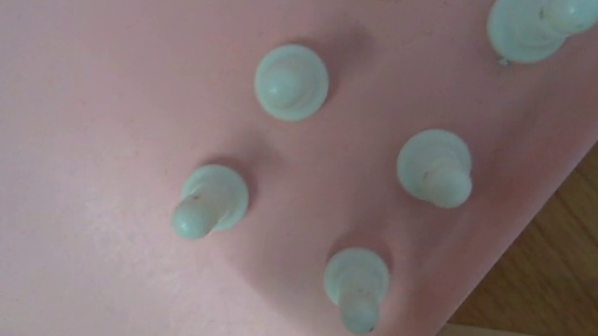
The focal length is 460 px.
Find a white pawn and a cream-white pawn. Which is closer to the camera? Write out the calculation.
White pawn: at (539, 12), depth: about 8.0 cm
Cream-white pawn: at (358, 275), depth: about 10.5 cm
Depths: 8.0 < 10.5
Closer: white pawn
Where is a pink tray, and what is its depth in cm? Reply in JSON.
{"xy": [92, 56], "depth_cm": 10.4}
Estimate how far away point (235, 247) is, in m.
0.115
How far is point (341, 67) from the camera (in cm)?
10.0
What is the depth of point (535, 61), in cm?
9.2
